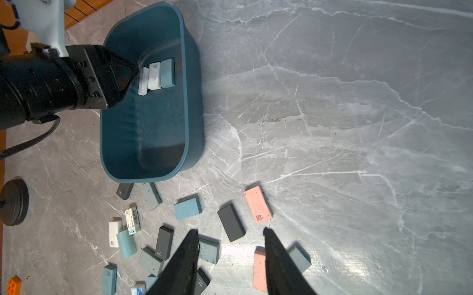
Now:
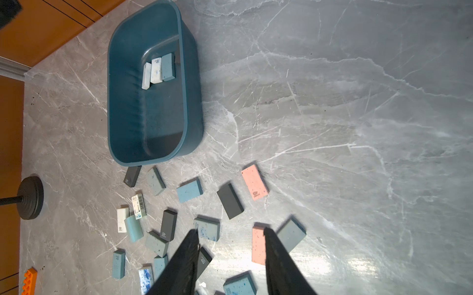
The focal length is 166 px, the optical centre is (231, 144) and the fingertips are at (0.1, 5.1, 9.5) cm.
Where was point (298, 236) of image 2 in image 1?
[303, 265]
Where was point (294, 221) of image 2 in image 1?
[299, 248]
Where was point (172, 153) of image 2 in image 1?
[172, 172]
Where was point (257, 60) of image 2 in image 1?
[264, 73]
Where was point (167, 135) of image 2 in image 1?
[165, 147]
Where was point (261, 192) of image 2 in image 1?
[265, 216]
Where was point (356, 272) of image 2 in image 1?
out of view
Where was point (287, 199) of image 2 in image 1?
[291, 224]
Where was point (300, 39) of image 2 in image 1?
[311, 55]
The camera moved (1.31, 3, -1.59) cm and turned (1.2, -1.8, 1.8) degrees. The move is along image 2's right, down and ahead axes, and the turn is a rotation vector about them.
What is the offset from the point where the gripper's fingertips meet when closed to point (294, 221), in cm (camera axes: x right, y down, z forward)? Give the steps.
Match in image 1: (299, 248)
Lens distortion: small
With the camera's turn undone = (299, 248) rotated by (-1.2, 1.8, -1.8) degrees = (310, 252)
Disparity in y = 252 - 221 = 31 px
Pixels from centre = 252 - 144 = 108 px
Depth = (focal length * move down - pixels from centre * move ahead) / disparity = (166 * 3 - 108 * (-1.59)) / 31 = (498 - (-171.72)) / 31 = 669.72 / 31 = 21.6 cm
Right of the camera ~ 8.3 cm
Down from the camera ~ 9.4 cm
Offset = (right, down, depth) - fingertips = (8.3, 9.4, 21.6) - (0.1, 5.1, 9.5) = (8.2, 4.3, 12.1) cm
Is that point where the fingertips would close? no
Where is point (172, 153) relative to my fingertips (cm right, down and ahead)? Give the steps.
Match in image 1: (172, 172)
Lens distortion: small
With the camera's turn undone = (172, 172) rotated by (-1.2, 1.8, -1.8) degrees = (179, 177)
Disparity in y = 177 - 153 = 24 px
Pixels from centre = 177 - 144 = 33 px
Depth = (focal length * move down - pixels from centre * move ahead) / disparity = (166 * 3 - 33 * (-1.59)) / 24 = (498 - (-52.47)) / 24 = 550.47 / 24 = 22.9 cm
Right of the camera = (x - centre x) * depth / focal length = (172 - 231) * 22.9 / 166 = -8.1 cm
Down from the camera = (y - centre y) * depth / focal length = (153 - 144) * 22.9 / 166 = 1.2 cm
Offset = (right, down, depth) - fingertips = (-8.1, 1.2, 22.9) - (0.1, 5.1, 9.5) = (-8.2, -3.9, 13.4) cm
Is that point where the fingertips would close? no
